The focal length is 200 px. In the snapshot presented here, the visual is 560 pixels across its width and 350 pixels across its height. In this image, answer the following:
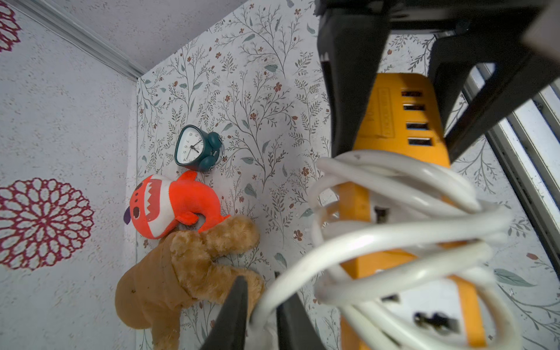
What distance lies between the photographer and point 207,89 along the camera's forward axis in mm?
496

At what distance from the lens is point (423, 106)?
0.370 feet

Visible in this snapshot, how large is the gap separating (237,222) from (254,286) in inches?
3.80

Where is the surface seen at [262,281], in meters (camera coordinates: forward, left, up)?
(0.321, 0.007, -0.167)

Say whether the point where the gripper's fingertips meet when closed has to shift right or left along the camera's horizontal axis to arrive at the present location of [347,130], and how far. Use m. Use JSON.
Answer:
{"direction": "right", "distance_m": 0.043}

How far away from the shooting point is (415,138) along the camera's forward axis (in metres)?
0.11

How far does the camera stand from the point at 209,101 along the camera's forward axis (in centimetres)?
48.5

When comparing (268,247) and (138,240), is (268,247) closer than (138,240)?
Yes

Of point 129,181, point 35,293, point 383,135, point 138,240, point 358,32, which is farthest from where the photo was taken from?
point 129,181

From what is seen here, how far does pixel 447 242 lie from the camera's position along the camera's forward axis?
0.08 meters

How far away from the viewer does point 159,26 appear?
0.57 m

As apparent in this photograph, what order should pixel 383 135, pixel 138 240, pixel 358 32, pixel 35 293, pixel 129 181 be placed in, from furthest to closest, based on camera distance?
pixel 129 181, pixel 138 240, pixel 35 293, pixel 383 135, pixel 358 32

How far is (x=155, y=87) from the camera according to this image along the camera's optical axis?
59.8 centimetres

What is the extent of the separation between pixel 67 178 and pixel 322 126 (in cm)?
55.2

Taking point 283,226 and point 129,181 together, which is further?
point 129,181

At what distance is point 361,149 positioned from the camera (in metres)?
0.11

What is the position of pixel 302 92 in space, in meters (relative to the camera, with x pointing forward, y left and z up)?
(0.381, -0.070, 0.148)

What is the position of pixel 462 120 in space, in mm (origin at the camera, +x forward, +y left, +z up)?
(97, -97, 24)

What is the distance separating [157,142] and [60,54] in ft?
0.98

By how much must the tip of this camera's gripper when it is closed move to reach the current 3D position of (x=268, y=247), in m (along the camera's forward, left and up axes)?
(0.259, -0.003, -0.075)

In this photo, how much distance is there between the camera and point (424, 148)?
10.3 centimetres

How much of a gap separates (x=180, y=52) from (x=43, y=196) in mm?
463

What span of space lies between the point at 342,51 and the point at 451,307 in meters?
0.11

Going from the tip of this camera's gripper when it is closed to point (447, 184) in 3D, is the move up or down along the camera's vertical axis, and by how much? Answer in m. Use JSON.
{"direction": "up", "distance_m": 0.046}

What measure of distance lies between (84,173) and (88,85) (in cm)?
24.1

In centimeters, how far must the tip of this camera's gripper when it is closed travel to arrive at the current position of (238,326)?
3.3

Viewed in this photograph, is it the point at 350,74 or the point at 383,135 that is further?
the point at 383,135
